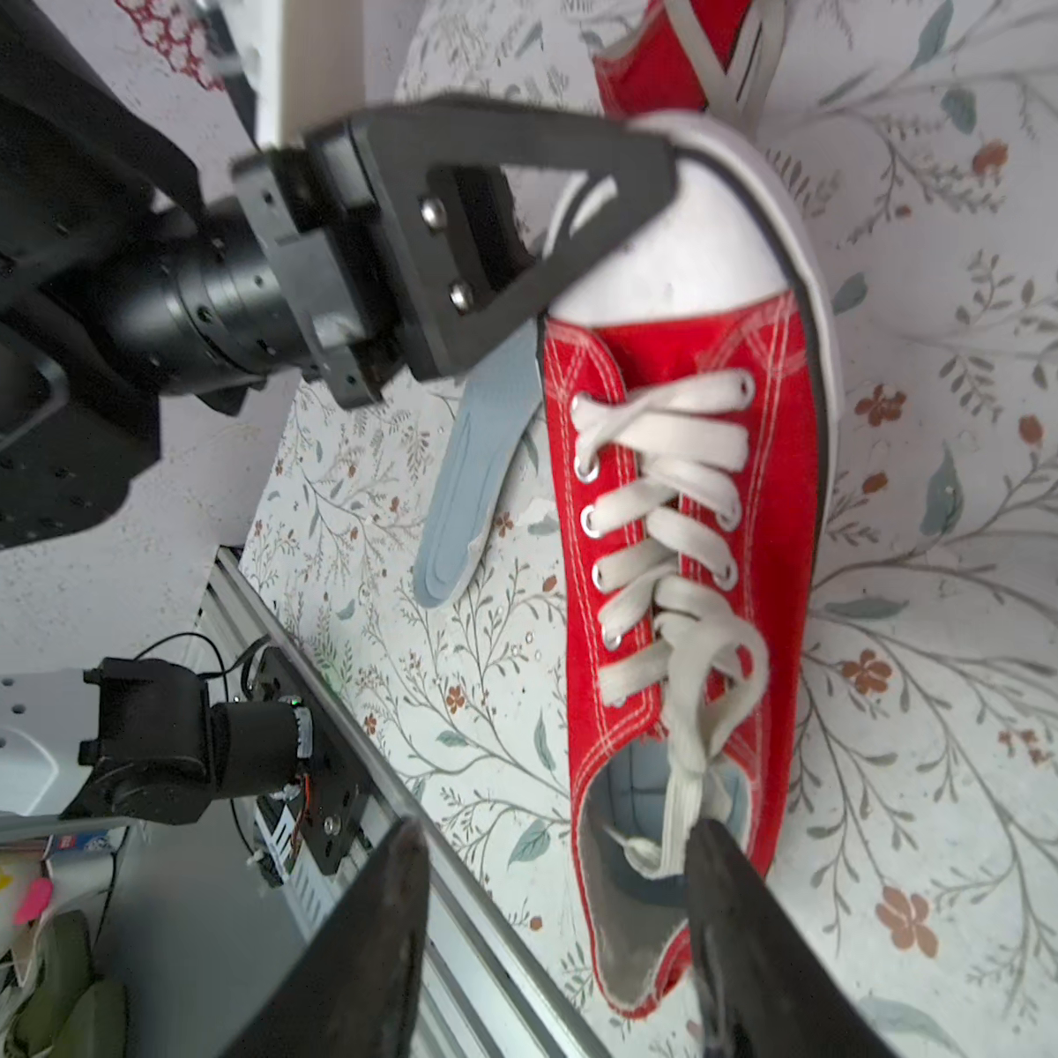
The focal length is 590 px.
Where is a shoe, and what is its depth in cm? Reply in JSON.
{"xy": [689, 339], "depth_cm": 16.9}
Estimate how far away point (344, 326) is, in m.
0.161
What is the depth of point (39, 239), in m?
0.169
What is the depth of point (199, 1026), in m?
0.489
